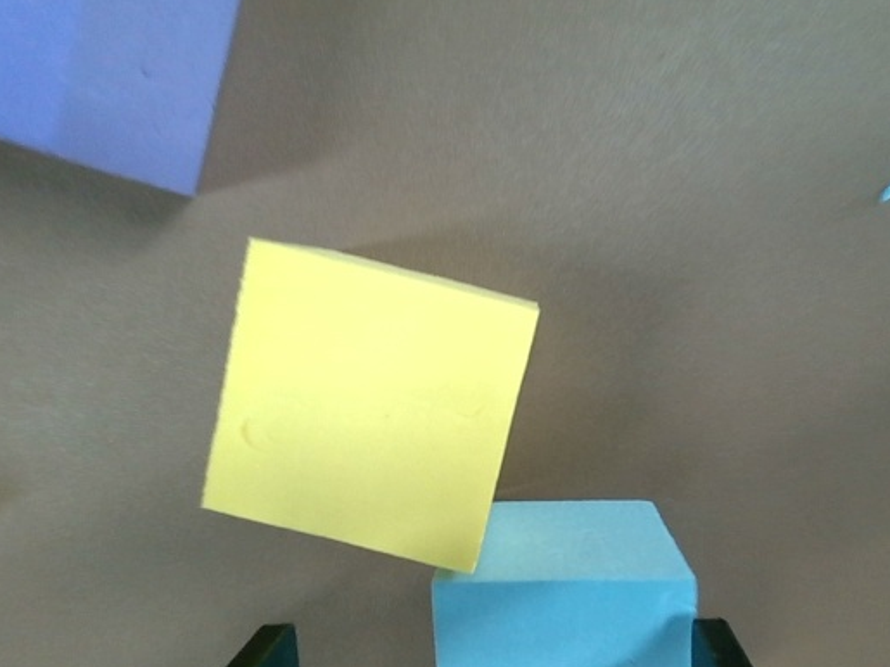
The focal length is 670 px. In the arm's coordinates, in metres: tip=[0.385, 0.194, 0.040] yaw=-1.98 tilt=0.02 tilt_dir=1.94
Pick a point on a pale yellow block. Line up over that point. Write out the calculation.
Pale yellow block: at (372, 374)
Where the gripper would land: (495, 633)
Error right in the picture ≈ -0.023 m
Error up in the picture ≈ 0.066 m
Picture right, in the arm's axes = (cos(yaw), sin(yaw)) = (cos(-1.98), sin(-1.98)) = (-0.398, -0.917)
Picture up, in the arm's axes = (-sin(yaw), cos(yaw)) = (0.917, -0.398)
Move = error right × picture right + error up × picture up = -0.023 × (-0.398, -0.917) + 0.066 × (0.917, -0.398) = (0.070, -0.005) m
Target = tip + move = (0.385, 0.194) + (0.070, -0.005) = (0.455, 0.189) m
Length of the move = √(0.070² + (-0.005)²) = 0.070 m
Lined up before the move (within 0.02 m)? 0.070 ≥ 0.02, so no
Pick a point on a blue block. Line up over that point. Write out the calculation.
Blue block: at (564, 636)
Where the gripper would land: (495, 633)
Error right in the picture ≈ 0.017 m
Error up in the picture ≈ 0.007 m
Picture right, in the arm's axes = (cos(yaw), sin(yaw)) = (cos(-1.98), sin(-1.98)) = (-0.398, -0.917)
Picture up, in the arm's axes = (-sin(yaw), cos(yaw)) = (0.917, -0.398)
Move = error right × picture right + error up × picture up = 0.017 × (-0.398, -0.917) + 0.007 × (0.917, -0.398) = (0.000, -0.018) m
Target = tip + move = (0.385, 0.194) + (0.000, -0.018) = (0.385, 0.176) m
Length of the move = √(0.000² + (-0.018)²) = 0.018 m
Lined up before the move (within 0.02 m)? 0.018 < 0.02, so yes
